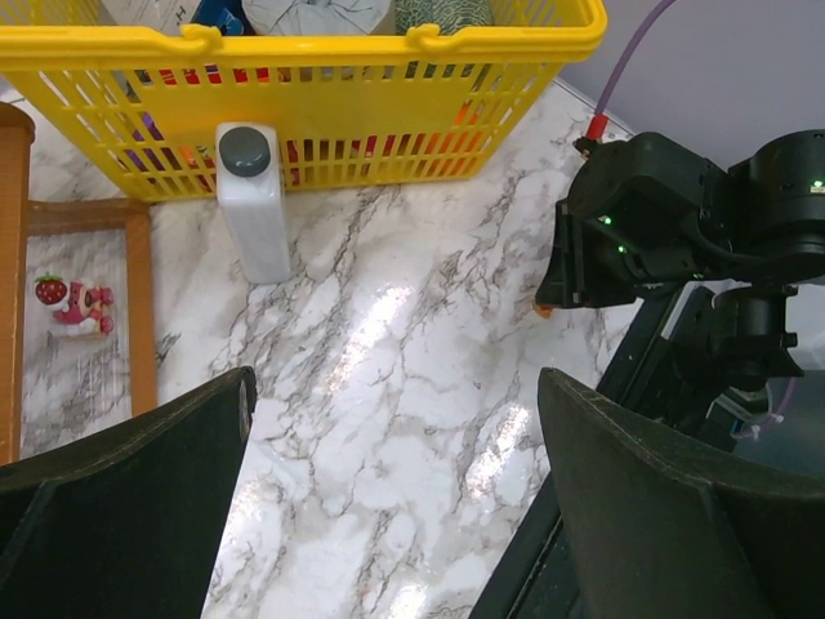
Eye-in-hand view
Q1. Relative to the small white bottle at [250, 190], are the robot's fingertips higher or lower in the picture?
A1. Lower.

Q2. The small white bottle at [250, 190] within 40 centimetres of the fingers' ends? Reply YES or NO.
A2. YES.

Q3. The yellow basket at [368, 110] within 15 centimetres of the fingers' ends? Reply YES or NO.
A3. NO.

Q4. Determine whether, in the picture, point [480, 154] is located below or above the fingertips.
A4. Above.

